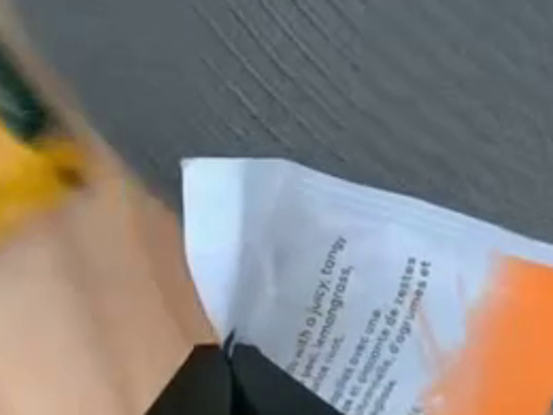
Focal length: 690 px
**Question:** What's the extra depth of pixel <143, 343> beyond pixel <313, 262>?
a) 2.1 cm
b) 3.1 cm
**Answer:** a

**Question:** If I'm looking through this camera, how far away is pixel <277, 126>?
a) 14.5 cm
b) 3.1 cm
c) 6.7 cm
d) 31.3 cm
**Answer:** a

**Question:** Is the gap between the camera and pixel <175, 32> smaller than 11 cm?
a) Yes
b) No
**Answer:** b

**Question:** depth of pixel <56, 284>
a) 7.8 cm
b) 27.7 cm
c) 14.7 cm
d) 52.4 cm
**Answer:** c

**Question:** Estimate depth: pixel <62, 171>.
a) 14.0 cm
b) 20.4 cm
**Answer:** a

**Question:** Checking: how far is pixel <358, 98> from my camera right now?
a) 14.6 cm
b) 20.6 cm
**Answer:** a

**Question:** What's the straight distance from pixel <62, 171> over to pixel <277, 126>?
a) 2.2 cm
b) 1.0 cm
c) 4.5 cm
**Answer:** c

